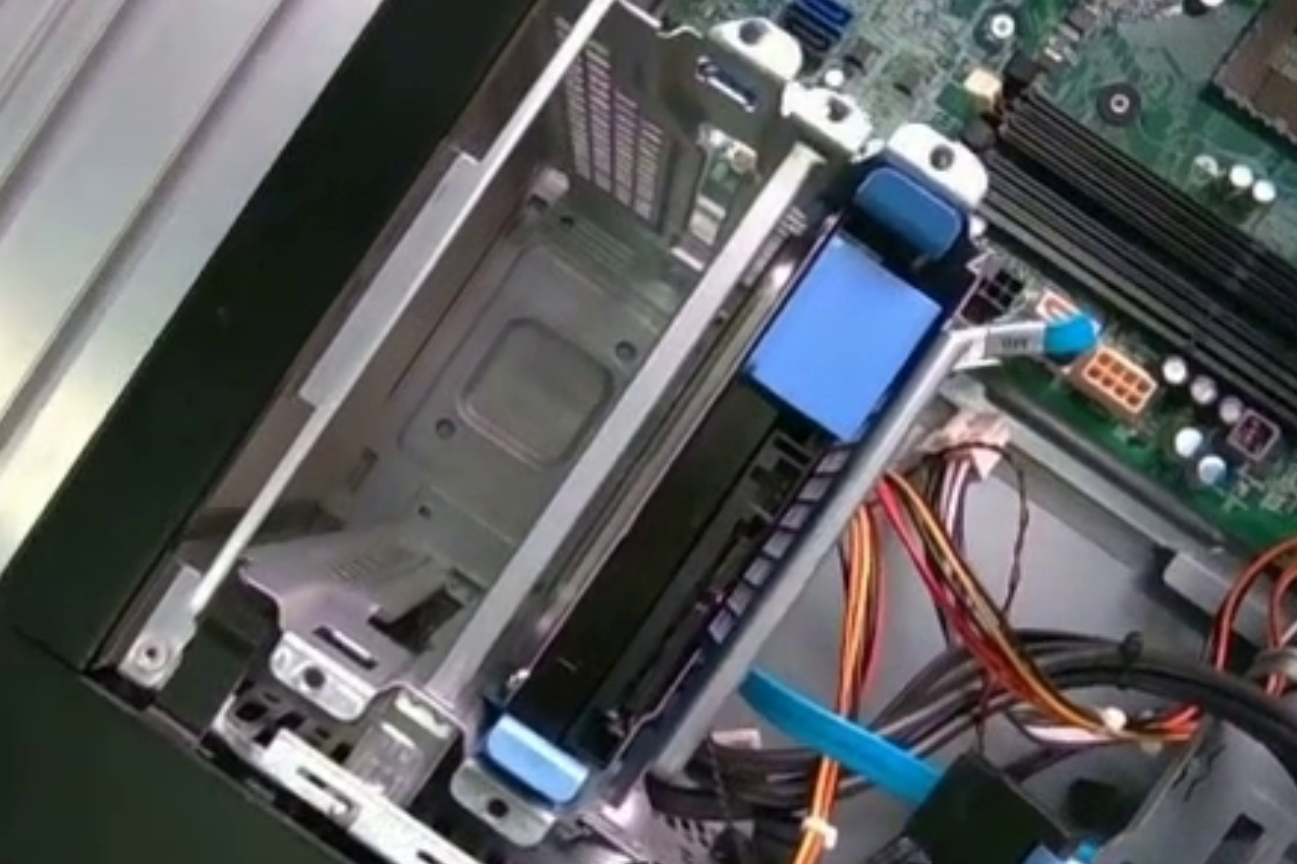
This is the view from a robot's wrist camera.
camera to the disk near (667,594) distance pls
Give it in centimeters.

19.0

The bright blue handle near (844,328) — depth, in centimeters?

18.5

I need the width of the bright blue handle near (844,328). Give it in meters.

0.022

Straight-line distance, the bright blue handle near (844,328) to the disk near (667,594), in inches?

2.0

